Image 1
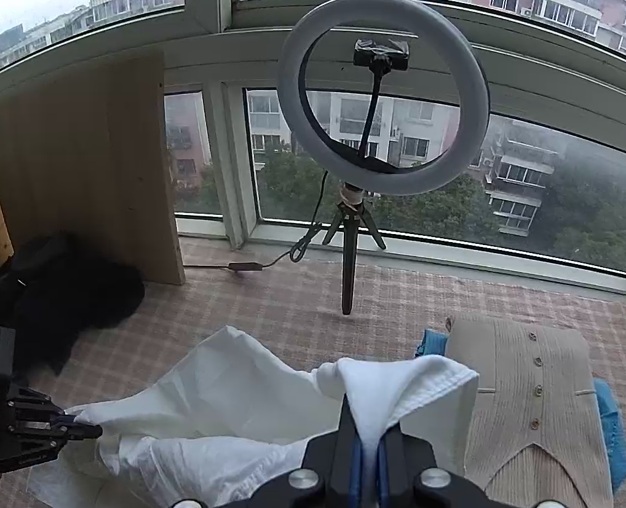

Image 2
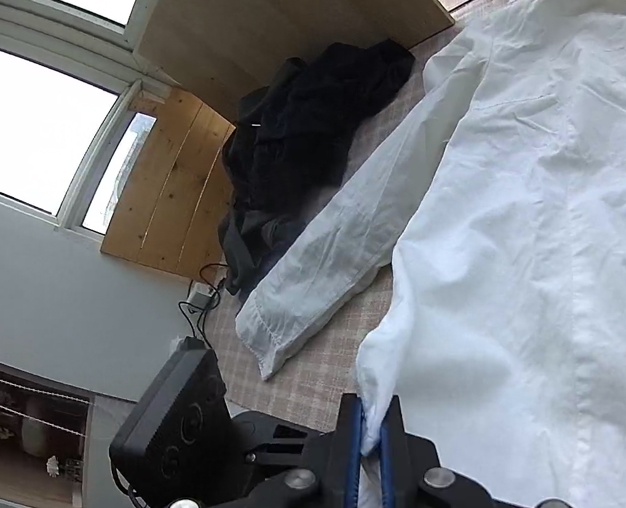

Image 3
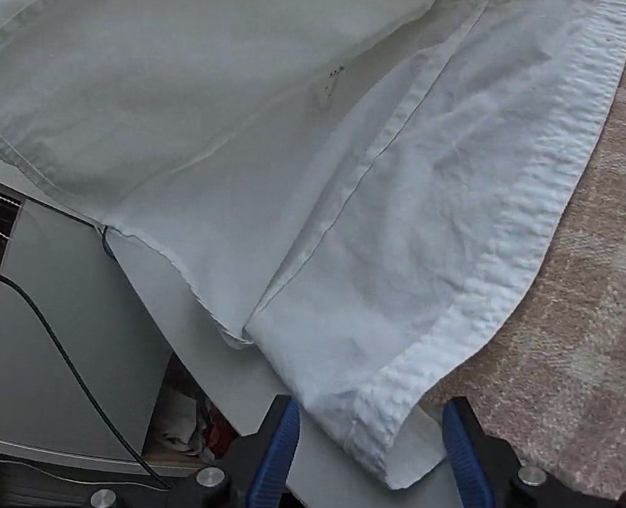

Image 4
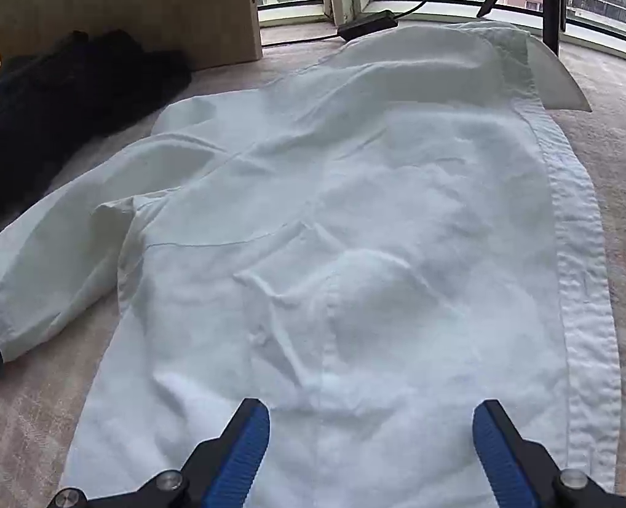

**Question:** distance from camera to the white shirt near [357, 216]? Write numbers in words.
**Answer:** seventeen centimetres

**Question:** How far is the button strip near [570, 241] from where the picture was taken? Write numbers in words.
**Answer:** fourteen centimetres

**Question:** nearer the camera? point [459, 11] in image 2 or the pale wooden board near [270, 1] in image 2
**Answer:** point [459, 11] in image 2

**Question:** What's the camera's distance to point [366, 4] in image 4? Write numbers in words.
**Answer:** forty-three centimetres

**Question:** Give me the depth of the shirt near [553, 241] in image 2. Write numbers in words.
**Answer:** nineteen centimetres

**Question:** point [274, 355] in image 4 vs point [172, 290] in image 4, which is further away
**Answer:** point [172, 290] in image 4

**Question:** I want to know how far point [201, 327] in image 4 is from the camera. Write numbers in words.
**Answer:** fifteen centimetres

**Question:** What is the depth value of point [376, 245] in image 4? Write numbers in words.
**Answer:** fifteen centimetres

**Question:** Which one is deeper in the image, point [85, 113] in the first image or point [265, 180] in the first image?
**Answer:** point [265, 180] in the first image

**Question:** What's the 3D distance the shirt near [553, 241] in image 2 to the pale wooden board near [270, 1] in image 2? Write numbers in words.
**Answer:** fifty-seven centimetres

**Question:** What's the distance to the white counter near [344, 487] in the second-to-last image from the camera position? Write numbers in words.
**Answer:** fourteen centimetres

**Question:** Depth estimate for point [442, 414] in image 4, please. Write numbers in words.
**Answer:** eleven centimetres

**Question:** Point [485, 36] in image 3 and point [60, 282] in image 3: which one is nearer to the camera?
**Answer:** point [485, 36] in image 3

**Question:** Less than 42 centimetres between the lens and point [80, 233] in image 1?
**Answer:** no

